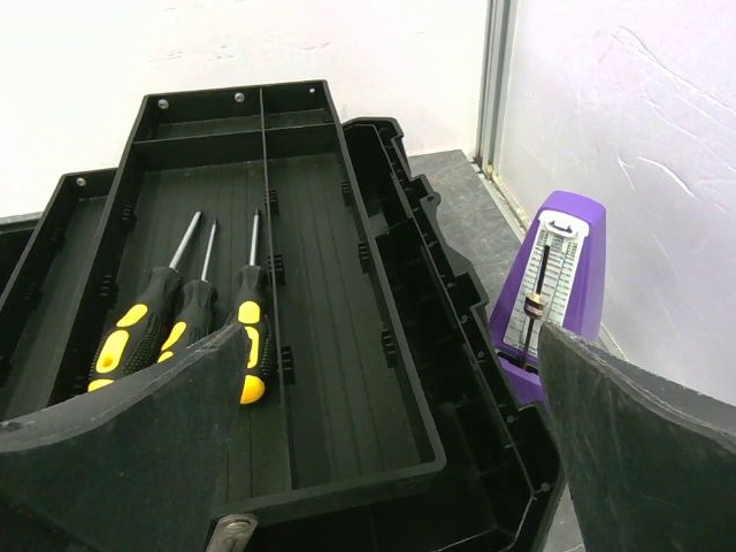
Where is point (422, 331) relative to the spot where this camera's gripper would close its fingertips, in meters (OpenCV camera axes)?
(0.032, 0.022, 0.199)

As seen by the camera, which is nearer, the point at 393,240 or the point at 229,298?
the point at 229,298

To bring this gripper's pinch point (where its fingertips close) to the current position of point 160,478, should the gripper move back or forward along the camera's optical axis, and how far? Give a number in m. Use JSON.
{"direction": "back", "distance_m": 0.052}

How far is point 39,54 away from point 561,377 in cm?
70.7

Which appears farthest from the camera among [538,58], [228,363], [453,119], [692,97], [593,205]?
[453,119]

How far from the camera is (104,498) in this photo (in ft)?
0.262

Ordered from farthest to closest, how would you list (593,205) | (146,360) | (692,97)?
1. (692,97)
2. (593,205)
3. (146,360)

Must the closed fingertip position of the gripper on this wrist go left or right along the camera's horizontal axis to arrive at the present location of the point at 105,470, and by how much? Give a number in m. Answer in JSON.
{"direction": "left", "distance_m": 0.049}

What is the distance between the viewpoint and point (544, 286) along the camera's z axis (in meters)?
0.338

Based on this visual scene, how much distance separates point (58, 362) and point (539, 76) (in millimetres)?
572

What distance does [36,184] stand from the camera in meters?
0.707

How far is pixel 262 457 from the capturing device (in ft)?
0.692

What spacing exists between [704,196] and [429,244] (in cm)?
21.8

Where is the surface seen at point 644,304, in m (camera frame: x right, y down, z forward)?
(0.265, 0.027, 0.460)

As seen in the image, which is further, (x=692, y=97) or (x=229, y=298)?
(x=692, y=97)

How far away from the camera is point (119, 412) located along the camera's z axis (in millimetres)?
85

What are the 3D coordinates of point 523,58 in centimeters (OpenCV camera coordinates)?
(19.8, -27.6, 61.7)

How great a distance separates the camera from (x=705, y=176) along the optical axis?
361mm

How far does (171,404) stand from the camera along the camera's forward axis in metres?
0.102

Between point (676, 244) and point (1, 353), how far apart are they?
50.4cm

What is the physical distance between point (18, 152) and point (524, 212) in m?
0.683

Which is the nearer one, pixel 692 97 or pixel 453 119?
pixel 692 97

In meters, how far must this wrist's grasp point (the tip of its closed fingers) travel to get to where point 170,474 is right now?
0.070

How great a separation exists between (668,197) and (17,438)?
1.504 ft

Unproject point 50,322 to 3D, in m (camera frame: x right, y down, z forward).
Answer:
(-0.217, 0.032, 0.350)

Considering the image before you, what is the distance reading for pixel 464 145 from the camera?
779 mm

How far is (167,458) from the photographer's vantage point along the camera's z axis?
100 millimetres
